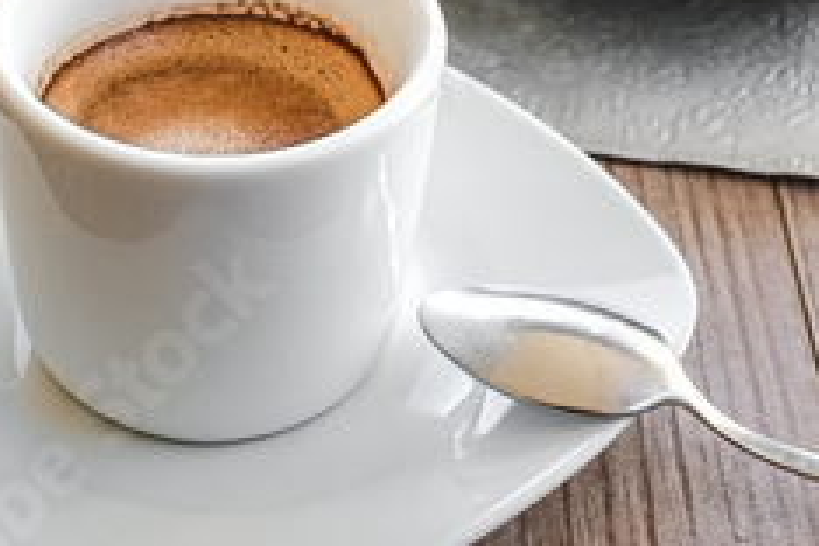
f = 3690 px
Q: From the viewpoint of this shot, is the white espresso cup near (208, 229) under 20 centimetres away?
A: nope
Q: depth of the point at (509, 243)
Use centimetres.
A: about 54 centimetres
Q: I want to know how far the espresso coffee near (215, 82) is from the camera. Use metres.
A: about 0.53 metres
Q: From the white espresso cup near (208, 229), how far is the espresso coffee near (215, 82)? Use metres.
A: about 0.04 metres
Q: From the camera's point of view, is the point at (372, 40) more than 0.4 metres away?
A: yep
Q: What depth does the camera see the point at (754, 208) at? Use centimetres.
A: about 57 centimetres
